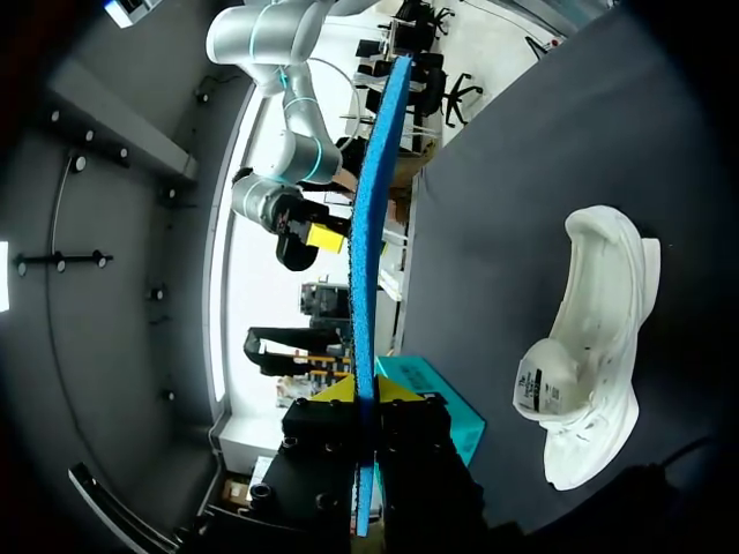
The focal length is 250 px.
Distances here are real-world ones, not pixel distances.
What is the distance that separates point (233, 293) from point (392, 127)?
3.39m

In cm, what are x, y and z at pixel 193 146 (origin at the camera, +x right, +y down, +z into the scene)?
(-240.8, -189.2, 232.7)

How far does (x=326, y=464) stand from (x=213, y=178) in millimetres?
3423

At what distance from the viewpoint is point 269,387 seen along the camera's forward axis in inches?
120.90

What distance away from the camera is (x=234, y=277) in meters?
2.92

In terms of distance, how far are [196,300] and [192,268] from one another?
1.352 ft

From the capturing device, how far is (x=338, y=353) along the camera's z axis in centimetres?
264.5

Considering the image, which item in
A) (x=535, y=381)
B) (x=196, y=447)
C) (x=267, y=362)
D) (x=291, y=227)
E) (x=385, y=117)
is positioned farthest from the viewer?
(x=196, y=447)

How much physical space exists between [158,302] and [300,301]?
6.590 feet

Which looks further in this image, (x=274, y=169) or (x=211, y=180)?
(x=211, y=180)

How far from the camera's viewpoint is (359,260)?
7.7cm

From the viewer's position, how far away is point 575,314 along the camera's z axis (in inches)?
6.28

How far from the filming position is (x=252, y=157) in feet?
9.32

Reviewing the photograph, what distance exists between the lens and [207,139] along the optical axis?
2378 mm

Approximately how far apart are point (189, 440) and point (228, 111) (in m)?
4.89

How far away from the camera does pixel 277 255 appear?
36.7 cm

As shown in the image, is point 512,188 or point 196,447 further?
point 196,447

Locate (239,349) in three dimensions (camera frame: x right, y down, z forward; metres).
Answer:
(-1.787, 0.924, 2.985)

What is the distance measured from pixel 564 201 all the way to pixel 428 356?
526 millimetres

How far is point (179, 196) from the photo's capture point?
2.37 meters

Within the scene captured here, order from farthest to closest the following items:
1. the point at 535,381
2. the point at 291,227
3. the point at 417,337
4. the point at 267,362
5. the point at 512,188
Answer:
the point at 267,362
the point at 417,337
the point at 512,188
the point at 291,227
the point at 535,381

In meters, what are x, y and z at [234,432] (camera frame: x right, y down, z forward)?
(-1.886, 2.122, 2.612)

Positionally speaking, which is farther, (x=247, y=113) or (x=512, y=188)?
(x=247, y=113)
